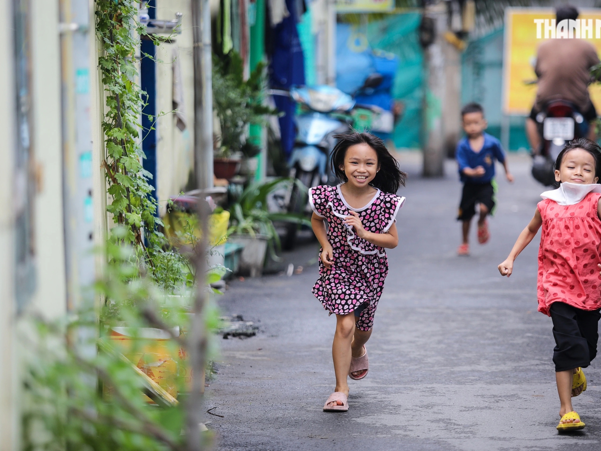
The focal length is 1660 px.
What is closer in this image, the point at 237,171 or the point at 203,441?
the point at 203,441

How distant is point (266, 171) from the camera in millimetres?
20676

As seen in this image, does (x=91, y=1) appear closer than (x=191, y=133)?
Yes

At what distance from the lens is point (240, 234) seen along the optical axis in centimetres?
1440

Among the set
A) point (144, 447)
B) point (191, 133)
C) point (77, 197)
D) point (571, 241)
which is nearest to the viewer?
point (144, 447)

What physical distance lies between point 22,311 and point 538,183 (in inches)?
960

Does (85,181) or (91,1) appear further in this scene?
(91,1)

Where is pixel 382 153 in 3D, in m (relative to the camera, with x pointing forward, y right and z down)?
(8.43, 0.42, -0.37)

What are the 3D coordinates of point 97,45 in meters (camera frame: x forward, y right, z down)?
(8.74, -1.07, -0.95)

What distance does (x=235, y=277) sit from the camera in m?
14.3

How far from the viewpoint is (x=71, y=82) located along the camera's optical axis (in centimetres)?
517

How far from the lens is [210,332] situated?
244 inches

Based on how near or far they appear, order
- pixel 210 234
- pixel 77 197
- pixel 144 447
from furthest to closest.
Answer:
1. pixel 210 234
2. pixel 77 197
3. pixel 144 447

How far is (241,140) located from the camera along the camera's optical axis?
16.5 metres

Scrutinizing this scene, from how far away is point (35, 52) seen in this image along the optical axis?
4631 millimetres

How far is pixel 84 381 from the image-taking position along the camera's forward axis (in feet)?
15.8

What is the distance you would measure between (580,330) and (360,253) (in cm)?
122

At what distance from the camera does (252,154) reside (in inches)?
639

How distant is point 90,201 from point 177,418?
127 cm

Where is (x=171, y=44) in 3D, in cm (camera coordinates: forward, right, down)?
(1244, -97, -136)

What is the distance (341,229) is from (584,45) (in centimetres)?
1198

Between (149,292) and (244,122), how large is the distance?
10029mm

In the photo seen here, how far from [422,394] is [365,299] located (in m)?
0.68
